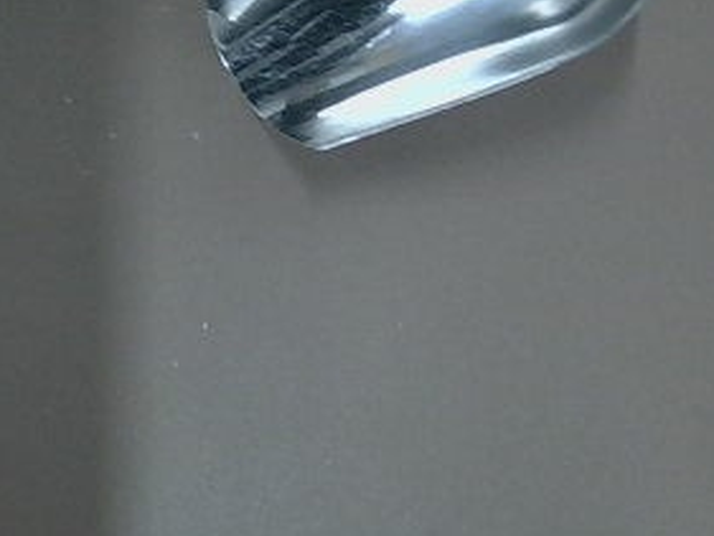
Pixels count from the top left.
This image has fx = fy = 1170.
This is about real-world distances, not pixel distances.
Please compute the straight-line distance between the spot at (222, 186) and the spot at (417, 341). Round it.
8 cm
Work out how far the spot at (511, 422) is from the camera's viewpoint. Round it.
40 cm
Give the depth of the spot at (222, 186) relative to the camera. Round it.
38 cm
